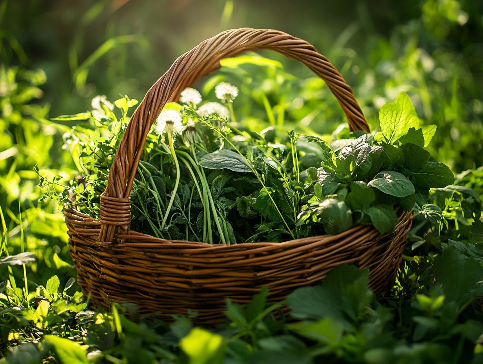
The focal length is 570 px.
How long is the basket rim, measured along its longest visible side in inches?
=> 13.6 inches
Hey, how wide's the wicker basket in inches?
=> 12.9 inches
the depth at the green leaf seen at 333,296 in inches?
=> 21.7 inches
